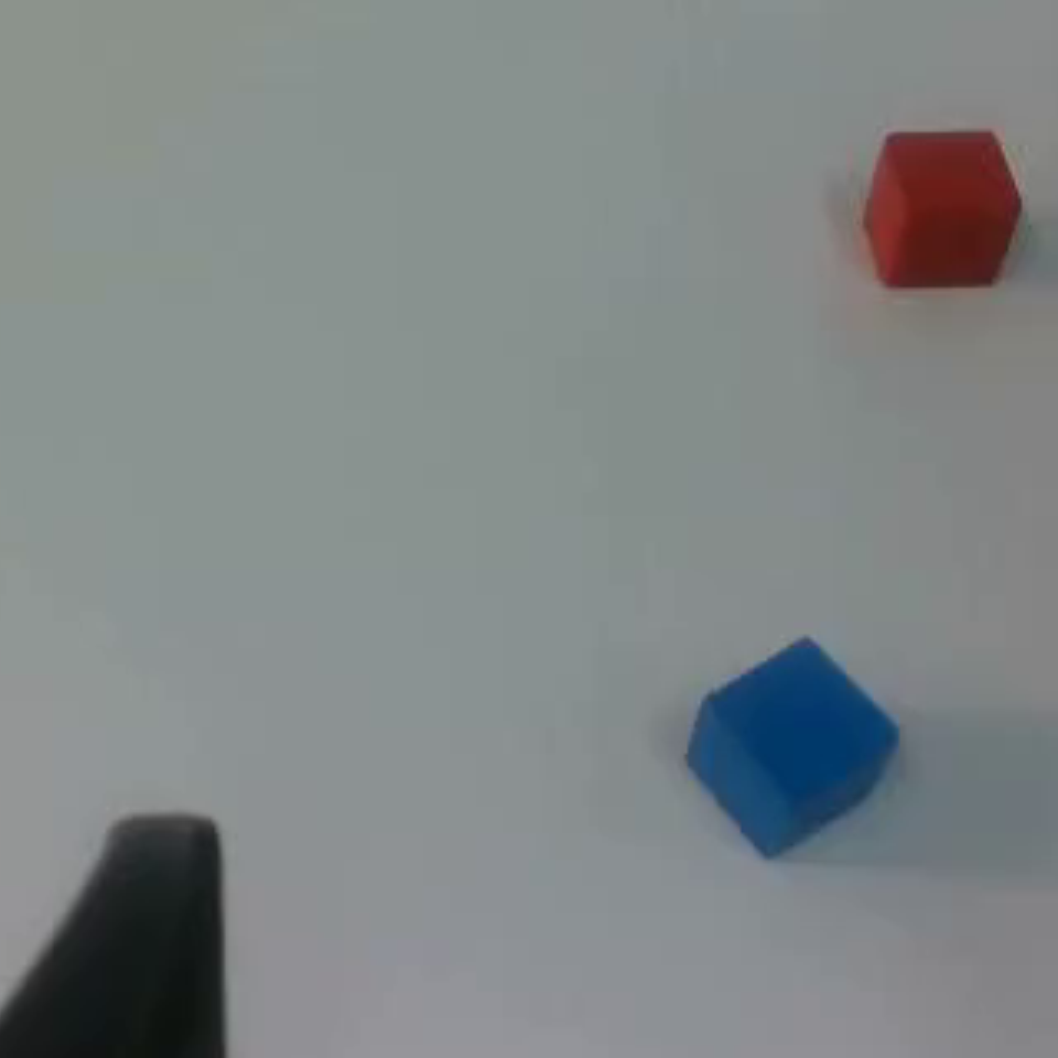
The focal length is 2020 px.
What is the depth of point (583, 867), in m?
0.429
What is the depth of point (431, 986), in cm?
41.3
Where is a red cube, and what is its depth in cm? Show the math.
Location: (943, 209)
Endpoints: (864, 214), (1019, 204)
Size in pixels = √((1019 - 864)² + (214 - 204)²) = 155 px
Actual size ≈ 3.9 cm
Depth = focal length · actual size / size in pixels = 2020 · 3.9 / 155 = 50.8 cm
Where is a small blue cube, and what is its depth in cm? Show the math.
Location: (791, 742)
Endpoints: (716, 803), (858, 689)
Size in pixels = √((858 - 716)² + (803 - 689)²) = 182 px
Actual size ≈ 3.8 cm
Depth = focal length · actual size / size in pixels = 2020 · 3.8 / 182 = 42.2 cm
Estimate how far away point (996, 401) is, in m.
0.507
